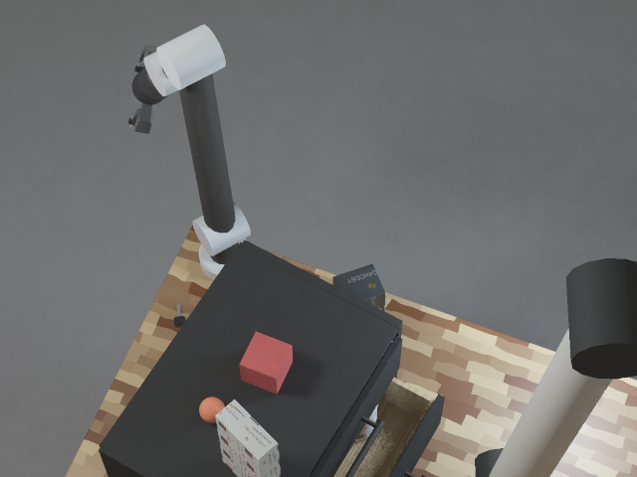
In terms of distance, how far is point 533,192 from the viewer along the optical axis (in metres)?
3.646

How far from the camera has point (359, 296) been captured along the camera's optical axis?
2523 millimetres

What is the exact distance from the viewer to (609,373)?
1782mm

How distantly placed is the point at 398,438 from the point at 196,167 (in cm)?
57.0

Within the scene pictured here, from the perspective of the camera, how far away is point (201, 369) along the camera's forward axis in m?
2.283

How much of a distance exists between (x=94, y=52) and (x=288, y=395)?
1.832m

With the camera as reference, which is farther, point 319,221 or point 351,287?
point 319,221

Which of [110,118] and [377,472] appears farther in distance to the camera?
[110,118]

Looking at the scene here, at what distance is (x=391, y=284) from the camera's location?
3524mm

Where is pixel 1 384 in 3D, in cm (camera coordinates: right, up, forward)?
(-72.5, -33.4, 340.3)

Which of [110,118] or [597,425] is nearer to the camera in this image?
[597,425]

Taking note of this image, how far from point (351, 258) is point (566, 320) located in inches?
20.75

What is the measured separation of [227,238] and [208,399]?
1.353 feet

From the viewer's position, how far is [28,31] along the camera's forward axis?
12.766 feet

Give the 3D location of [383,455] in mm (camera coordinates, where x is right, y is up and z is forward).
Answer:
(109, -364, 2486)

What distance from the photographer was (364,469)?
2.474 meters

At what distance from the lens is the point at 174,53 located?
2151mm
